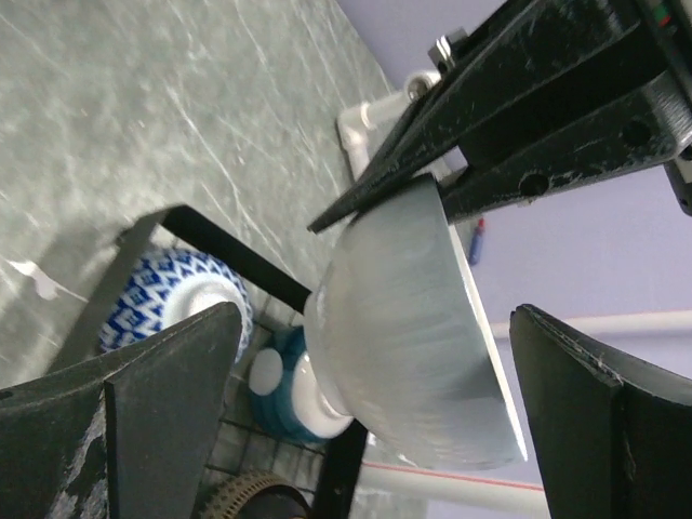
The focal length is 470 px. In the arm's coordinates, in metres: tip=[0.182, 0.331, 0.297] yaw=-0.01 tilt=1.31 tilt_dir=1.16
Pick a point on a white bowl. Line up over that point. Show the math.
White bowl: pixel (401, 345)
Going straight down, the gripper lands at: (374, 316)
Offset right in the picture ≈ 0.002 m
Offset up in the picture ≈ -0.009 m
Picture right, in the arm's axes = (cos(yaw), sin(yaw)) = (cos(-0.01), sin(-0.01)) = (1.000, -0.010)
Picture up, in the arm's axes = (-sin(yaw), cos(yaw)) = (0.010, 1.000)
Move = offset right · picture right + offset up · picture up = 0.002 · (1.000, -0.010) + (-0.009) · (0.010, 1.000) = (0.002, -0.009) m
Goal = tip + move = (0.182, 0.331) + (0.002, -0.009) = (0.184, 0.322) m
Length of the move = √(0.002² + (-0.009)²) = 0.009 m
Lined up to begin with (within 0.02 m)? 0.009 < 0.02, so yes
